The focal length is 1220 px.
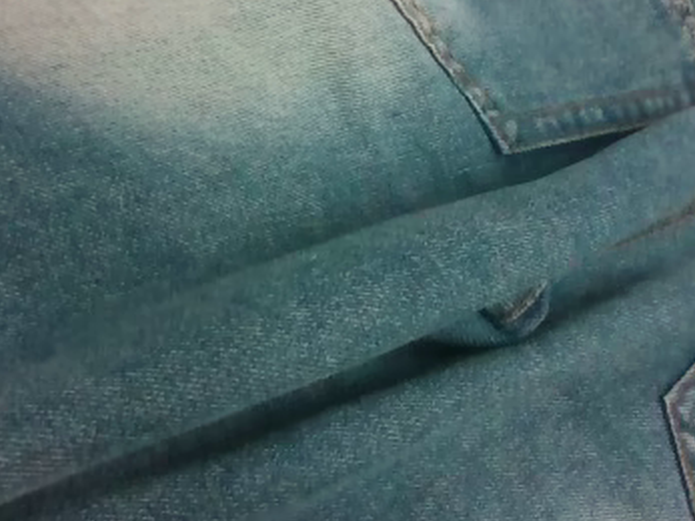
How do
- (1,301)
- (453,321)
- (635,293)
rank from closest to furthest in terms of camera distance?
(1,301) < (453,321) < (635,293)

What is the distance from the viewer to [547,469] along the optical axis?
28.4 cm

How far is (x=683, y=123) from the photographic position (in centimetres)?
32.6

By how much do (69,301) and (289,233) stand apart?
5.7 centimetres

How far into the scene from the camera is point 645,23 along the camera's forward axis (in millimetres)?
364

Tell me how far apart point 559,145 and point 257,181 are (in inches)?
3.88

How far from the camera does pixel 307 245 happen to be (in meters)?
0.270

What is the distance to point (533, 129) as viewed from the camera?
0.325 metres

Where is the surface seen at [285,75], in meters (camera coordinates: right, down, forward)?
(-0.015, -0.044, 0.286)

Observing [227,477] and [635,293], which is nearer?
[227,477]

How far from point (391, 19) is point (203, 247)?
0.309ft

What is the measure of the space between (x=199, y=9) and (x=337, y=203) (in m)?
0.055

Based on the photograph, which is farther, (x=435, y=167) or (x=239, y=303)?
(x=435, y=167)

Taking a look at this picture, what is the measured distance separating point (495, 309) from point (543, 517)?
48mm

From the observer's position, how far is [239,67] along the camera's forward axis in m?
0.278

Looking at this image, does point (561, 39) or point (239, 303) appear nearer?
point (239, 303)

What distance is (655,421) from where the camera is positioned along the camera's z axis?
311 millimetres

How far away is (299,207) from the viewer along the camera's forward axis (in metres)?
0.273

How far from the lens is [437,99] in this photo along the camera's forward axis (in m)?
0.312

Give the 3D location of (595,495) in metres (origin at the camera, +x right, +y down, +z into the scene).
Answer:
(0.058, 0.055, 0.291)

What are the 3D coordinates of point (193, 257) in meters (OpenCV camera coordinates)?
(-0.032, -0.001, 0.251)

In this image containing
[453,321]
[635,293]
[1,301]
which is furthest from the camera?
[635,293]

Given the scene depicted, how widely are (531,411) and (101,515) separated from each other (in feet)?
0.367
